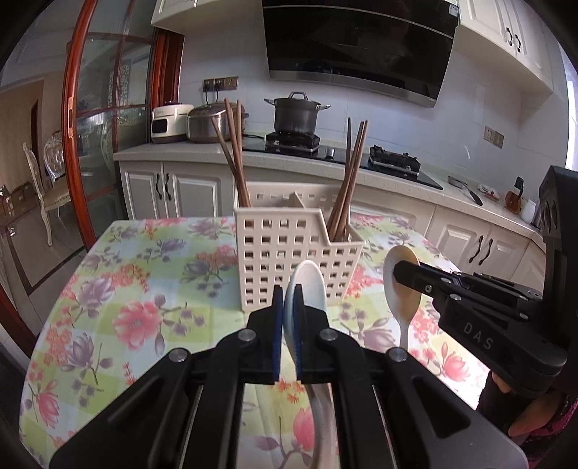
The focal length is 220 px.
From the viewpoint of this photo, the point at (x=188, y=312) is 26 centimeters away.
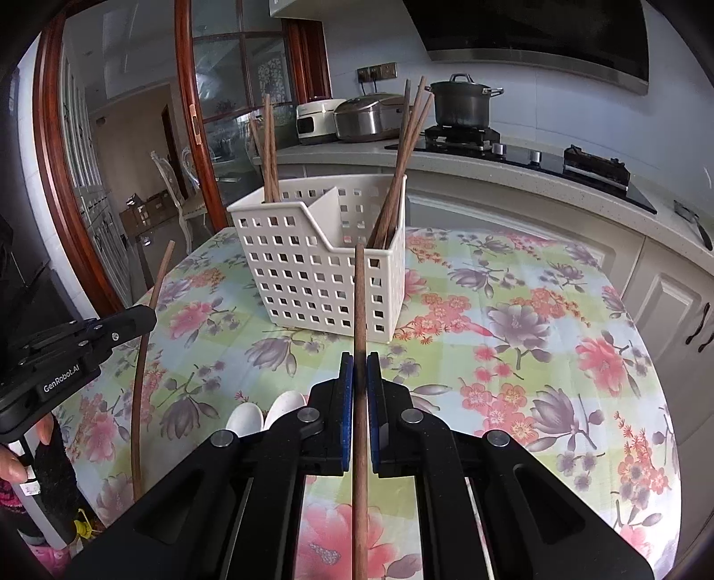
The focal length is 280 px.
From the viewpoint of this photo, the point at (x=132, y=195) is 386 centimeters away.
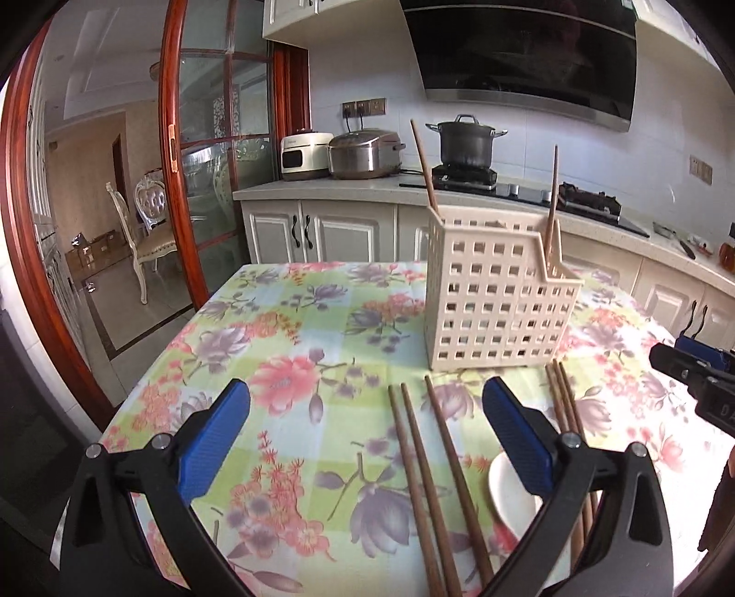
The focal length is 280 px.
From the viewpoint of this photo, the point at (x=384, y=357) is 30 centimeters away.
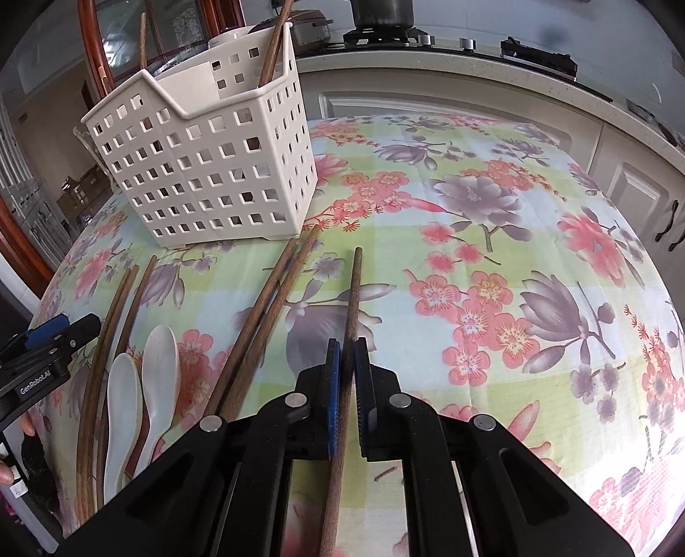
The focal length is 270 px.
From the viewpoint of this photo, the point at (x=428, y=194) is 21 centimeters away.
